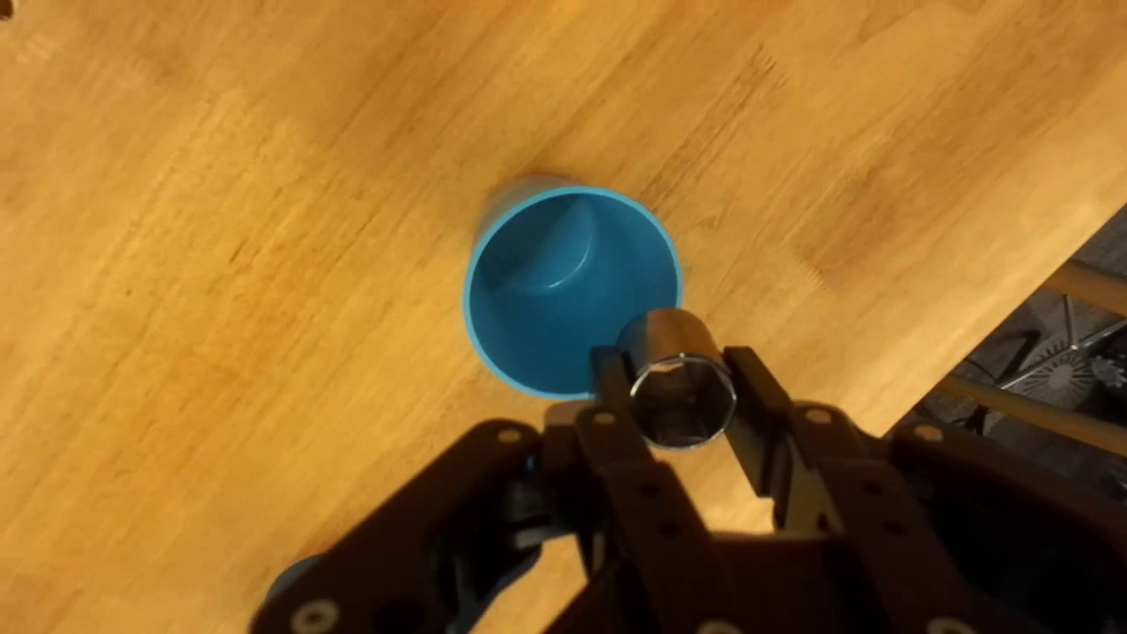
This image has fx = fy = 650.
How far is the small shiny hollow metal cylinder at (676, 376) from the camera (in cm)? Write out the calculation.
Actual span ≈ 3.8 cm
Opposite edges: (655, 310), (698, 445)
Span in the image = sqrt((698 - 655)^2 + (445 - 310)^2) = 142 px
Depth = focal length * actual span / span in the image = 650 * 3.8 / 142 = 17.4 cm
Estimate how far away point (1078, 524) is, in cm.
9.6
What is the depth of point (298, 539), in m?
0.34
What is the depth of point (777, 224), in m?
0.31
